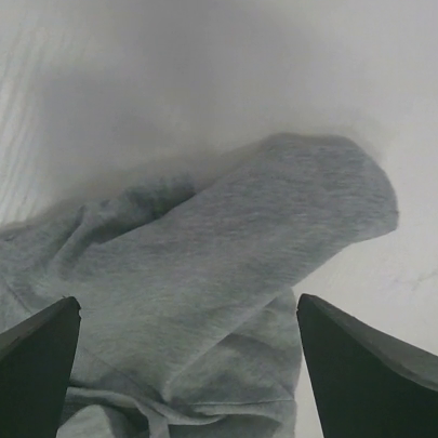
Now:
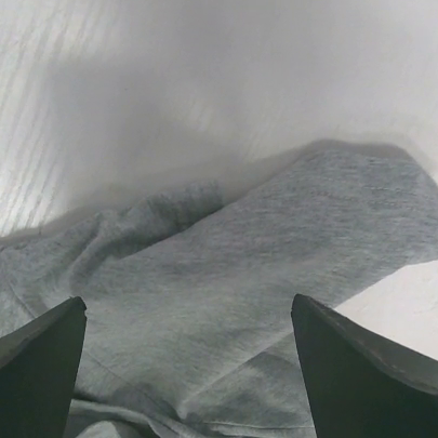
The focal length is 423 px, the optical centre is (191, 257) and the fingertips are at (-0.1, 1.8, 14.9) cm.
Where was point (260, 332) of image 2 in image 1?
[233, 309]
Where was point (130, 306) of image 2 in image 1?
[114, 287]
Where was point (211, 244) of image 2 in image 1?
[185, 226]
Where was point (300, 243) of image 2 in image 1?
[263, 221]
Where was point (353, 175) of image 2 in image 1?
[307, 162]
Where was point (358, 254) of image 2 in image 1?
[315, 230]
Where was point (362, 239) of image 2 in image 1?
[318, 216]
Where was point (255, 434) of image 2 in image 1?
[236, 410]
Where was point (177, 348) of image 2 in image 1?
[159, 332]
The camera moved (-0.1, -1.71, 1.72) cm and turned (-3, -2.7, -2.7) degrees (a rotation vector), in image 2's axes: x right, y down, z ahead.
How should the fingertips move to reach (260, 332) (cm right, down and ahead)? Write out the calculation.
In image 1: (233, 309)
Lens distortion: small
Without the rotation = (233, 309) rotated by (3, 2.7, 2.7) degrees = (251, 289)
Shift in y = 289 - 332 = -43 px
Pixels from centre = 289 - 257 = 32 px
Depth = (focal length · move down - pixels from centre · move ahead) / shift = (423 · (-1.71) - 32 · 1.72) / (-43) = (-723.33 - 55.04) / (-43) = -778.37 / (-43) = 18.1 cm
Right of the camera = (x - centre x) · depth / focal length = (260 - 191) · 18.1 / 423 = 3.0 cm
Down from the camera = (y - centre y) · depth / focal length = (332 - 257) · 18.1 / 423 = 3.2 cm
From the fingertips = (right, down, depth) - fingertips = (3.0, 3.2, 18.1) - (-0.1, 1.8, 14.9) = (3.1, 1.4, 3.2) cm
Between the fingers? no
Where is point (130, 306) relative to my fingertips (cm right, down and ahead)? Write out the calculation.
In image 1: (114, 287)
Lens distortion: small
Without the rotation = (114, 287) rotated by (3, 2.7, 2.7) degrees = (134, 262)
Shift in y = 262 - 306 = -44 px
Pixels from centre = 262 - 257 = 5 px
Depth = (focal length · move down - pixels from centre · move ahead) / shift = (423 · (-1.71) - 5 · 1.72) / (-44) = (-723.33 - 8.6) / (-44) = -731.93 / (-44) = 16.6 cm
Right of the camera = (x - centre x) · depth / focal length = (130 - 191) · 16.6 / 423 = -2.4 cm
Down from the camera = (y - centre y) · depth / focal length = (306 - 257) · 16.6 / 423 = 1.9 cm
From the fingertips = (right, down, depth) - fingertips = (-2.4, 1.9, 16.6) - (-0.1, 1.8, 14.9) = (-2.3, 0.1, 1.7) cm
Between the fingers? maybe
